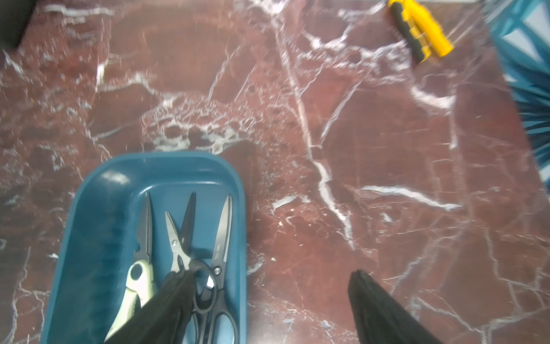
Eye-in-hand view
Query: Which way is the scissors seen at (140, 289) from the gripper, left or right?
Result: left
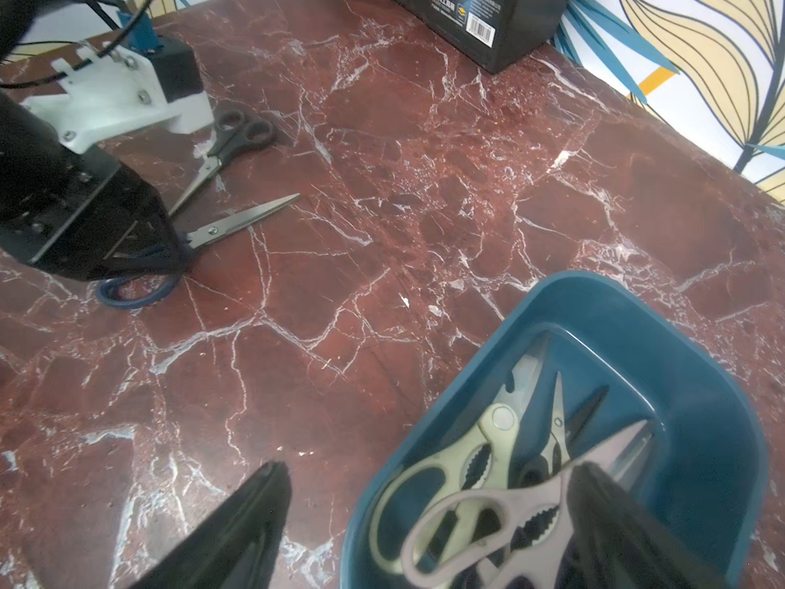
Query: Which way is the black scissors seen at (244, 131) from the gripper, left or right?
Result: left
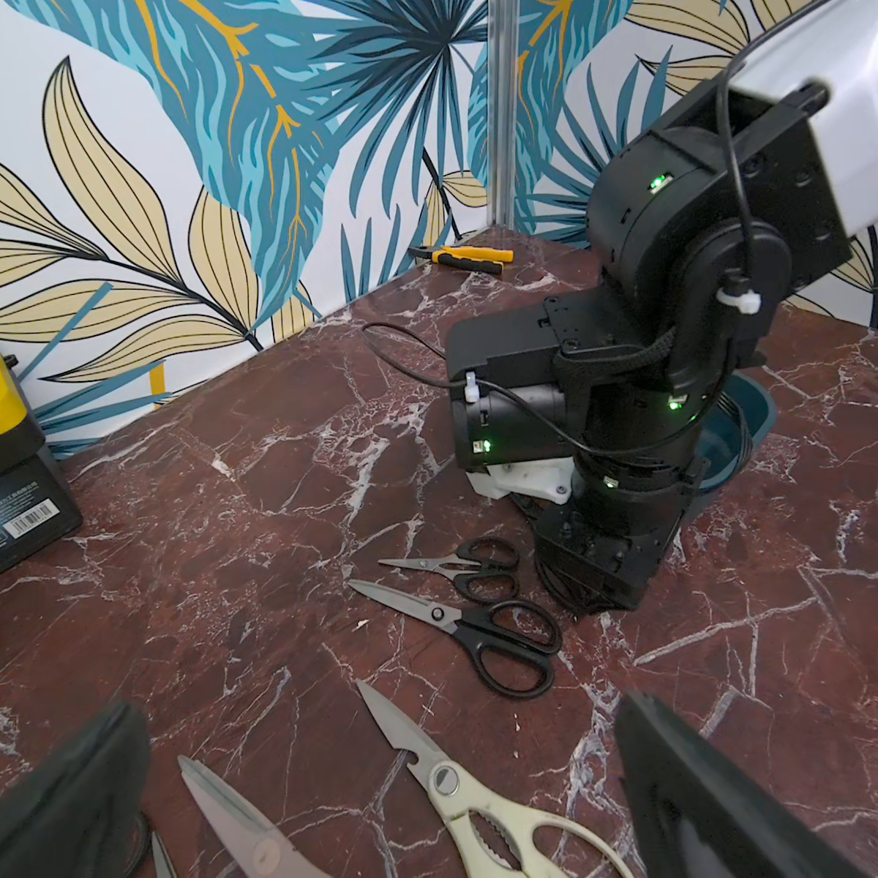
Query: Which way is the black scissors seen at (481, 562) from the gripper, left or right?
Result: right
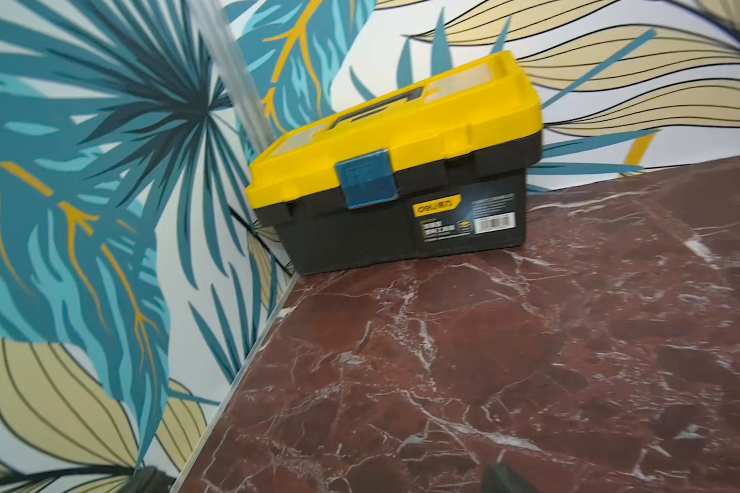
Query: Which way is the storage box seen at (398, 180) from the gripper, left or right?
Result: right
